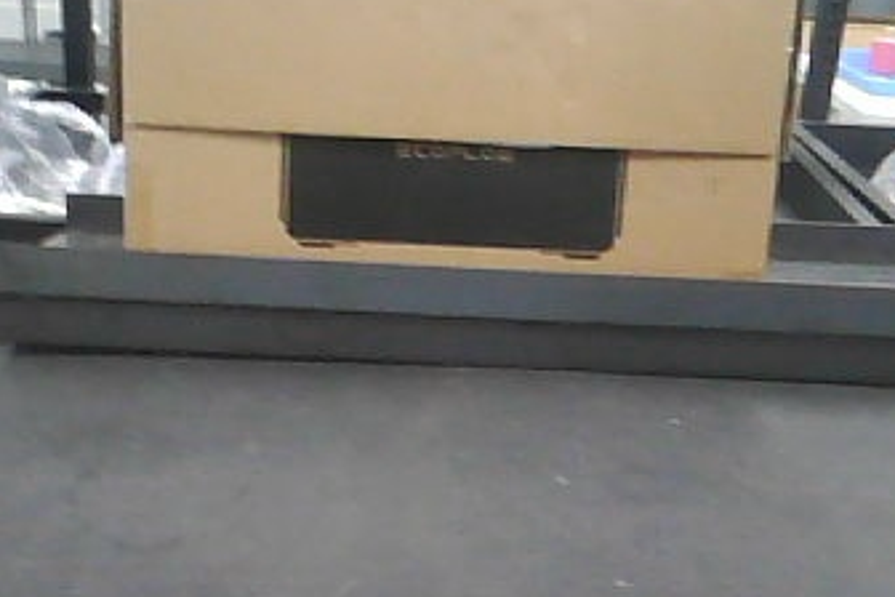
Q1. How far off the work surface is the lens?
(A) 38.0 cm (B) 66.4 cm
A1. A

